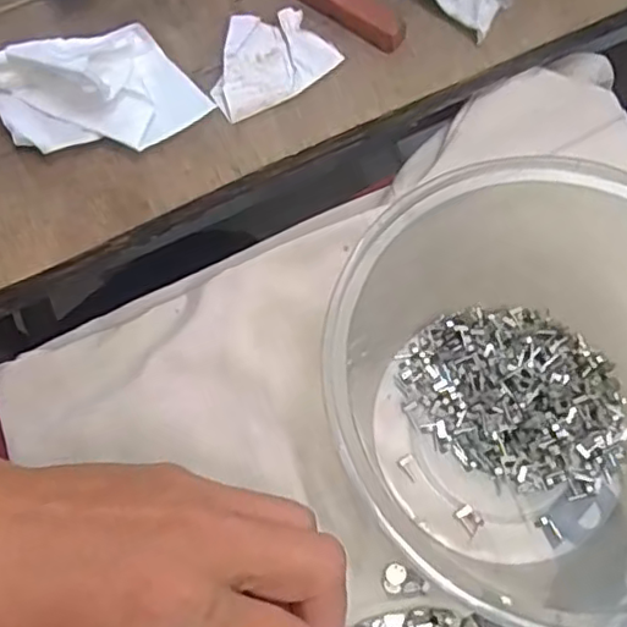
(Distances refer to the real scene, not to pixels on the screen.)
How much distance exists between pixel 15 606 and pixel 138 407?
97 mm

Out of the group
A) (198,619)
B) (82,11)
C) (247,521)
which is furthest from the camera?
(82,11)

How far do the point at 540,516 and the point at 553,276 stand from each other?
98mm

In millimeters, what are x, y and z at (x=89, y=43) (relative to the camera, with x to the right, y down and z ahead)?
(-88, -106, 282)

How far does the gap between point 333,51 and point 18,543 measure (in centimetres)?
21.8

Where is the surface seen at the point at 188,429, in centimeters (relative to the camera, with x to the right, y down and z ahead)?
(-4.7, 4.4, 27.7)

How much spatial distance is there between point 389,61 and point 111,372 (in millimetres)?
171

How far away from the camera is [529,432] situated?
0.278 meters

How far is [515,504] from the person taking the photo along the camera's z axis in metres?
0.273

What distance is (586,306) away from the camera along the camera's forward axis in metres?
0.299

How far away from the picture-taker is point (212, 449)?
0.274 metres

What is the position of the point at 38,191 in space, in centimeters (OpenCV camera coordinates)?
(-10.8, -4.8, 28.5)

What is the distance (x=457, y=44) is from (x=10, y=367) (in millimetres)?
227

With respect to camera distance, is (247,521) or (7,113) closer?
(247,521)

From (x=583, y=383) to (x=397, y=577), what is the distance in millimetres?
104

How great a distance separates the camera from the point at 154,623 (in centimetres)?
18.8

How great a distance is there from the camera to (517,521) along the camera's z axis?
0.271 m

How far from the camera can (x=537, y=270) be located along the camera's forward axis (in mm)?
304

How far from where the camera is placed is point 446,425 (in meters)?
0.280

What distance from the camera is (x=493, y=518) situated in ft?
0.889

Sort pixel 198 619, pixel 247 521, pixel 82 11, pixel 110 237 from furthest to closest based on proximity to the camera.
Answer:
pixel 82 11 > pixel 110 237 > pixel 247 521 > pixel 198 619

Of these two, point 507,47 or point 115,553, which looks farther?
point 507,47

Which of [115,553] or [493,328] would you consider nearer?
[115,553]
